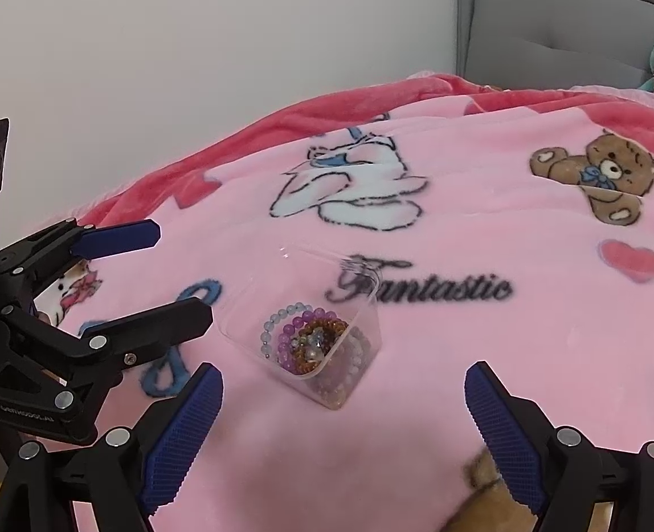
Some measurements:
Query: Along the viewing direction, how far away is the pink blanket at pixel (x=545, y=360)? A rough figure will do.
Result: ~22 centimeters
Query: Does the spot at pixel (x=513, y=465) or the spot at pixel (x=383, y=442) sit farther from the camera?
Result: the spot at pixel (x=383, y=442)
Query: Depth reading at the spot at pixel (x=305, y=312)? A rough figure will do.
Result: ~29 centimeters
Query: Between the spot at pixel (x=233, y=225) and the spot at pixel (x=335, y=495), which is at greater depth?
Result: the spot at pixel (x=233, y=225)
